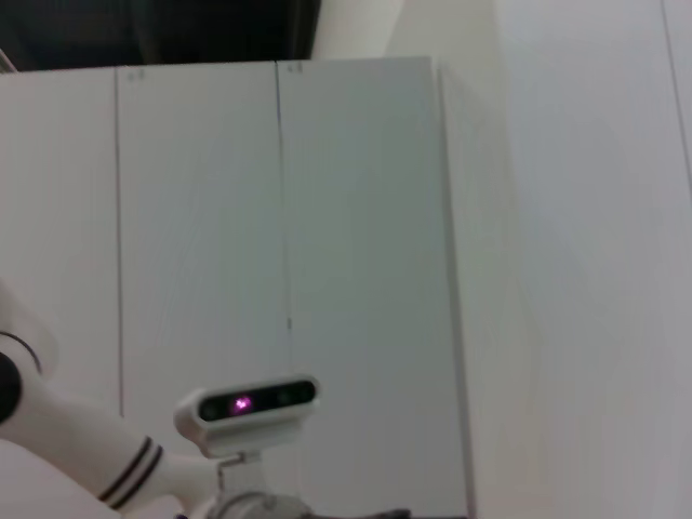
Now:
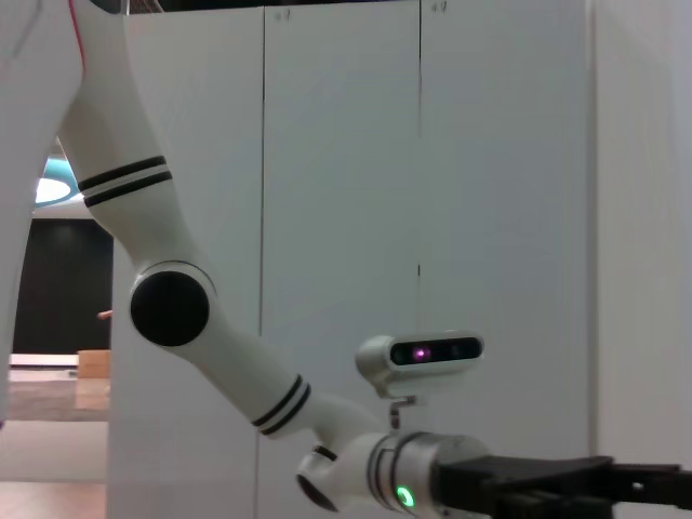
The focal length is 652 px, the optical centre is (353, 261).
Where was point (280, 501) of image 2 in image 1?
out of view
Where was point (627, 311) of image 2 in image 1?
[490, 356]
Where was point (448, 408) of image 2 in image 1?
[327, 469]
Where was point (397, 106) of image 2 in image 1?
[259, 165]
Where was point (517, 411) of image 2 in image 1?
[396, 465]
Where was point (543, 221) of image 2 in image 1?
[408, 272]
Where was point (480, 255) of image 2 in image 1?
[351, 310]
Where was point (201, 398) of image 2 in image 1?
[57, 487]
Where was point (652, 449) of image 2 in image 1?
[523, 491]
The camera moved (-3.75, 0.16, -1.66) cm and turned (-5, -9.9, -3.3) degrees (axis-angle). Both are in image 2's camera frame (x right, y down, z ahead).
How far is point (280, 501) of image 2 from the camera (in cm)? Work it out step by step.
In image 1: out of view, so can't triangulate
Depth ~ 144.5 cm
